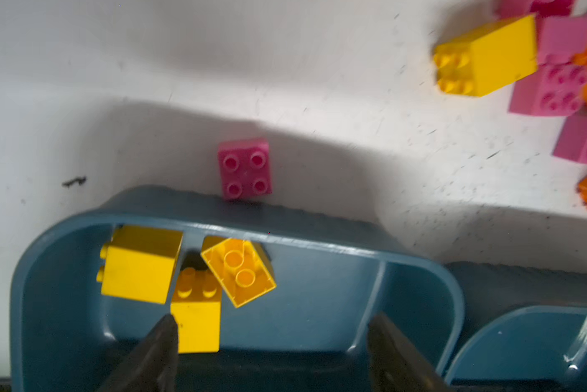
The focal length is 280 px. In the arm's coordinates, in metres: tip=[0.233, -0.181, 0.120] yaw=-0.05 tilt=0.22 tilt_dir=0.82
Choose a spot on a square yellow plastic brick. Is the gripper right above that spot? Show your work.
Square yellow plastic brick: at (238, 262)
Where the gripper would land: (249, 212)
Offset right in the picture ~ -0.008 m
Offset up in the picture ~ -0.036 m
Picture right, in the arm's axes = (cos(yaw), sin(yaw)) = (cos(-0.05), sin(-0.05)) = (0.999, -0.050)
Picture up, in the arm's axes = (-sin(yaw), cos(yaw)) = (0.050, 0.999)
Move = offset right * picture right + offset up * picture up = -0.008 * (0.999, -0.050) + (-0.036) * (0.050, 0.999) = (-0.010, -0.036) m
New position = tip + move = (0.233, -0.181) + (-0.010, -0.036) = (0.223, -0.217) m
Length of the move = sqrt((-0.010)**2 + (-0.036)**2) = 0.037 m
Lined up (within 0.02 m)? 0.037 >= 0.02, so no
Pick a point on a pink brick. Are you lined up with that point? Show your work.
Pink brick: at (244, 163)
Where the gripper would land: (249, 212)
Offset right in the picture ~ -0.002 m
Offset up in the picture ~ 0.027 m
Picture right, in the arm's axes = (cos(yaw), sin(yaw)) = (cos(-0.05), sin(-0.05)) = (0.999, -0.050)
Picture up, in the arm's axes = (-sin(yaw), cos(yaw)) = (0.050, 0.999)
Move = offset right * picture right + offset up * picture up = -0.002 * (0.999, -0.050) + 0.027 * (0.050, 0.999) = (-0.001, 0.027) m
New position = tip + move = (0.233, -0.181) + (-0.001, 0.027) = (0.232, -0.154) m
Length of the move = sqrt((-0.001)**2 + 0.027**2) = 0.027 m
Lined up (within 0.02 m)? 0.027 >= 0.02, so no
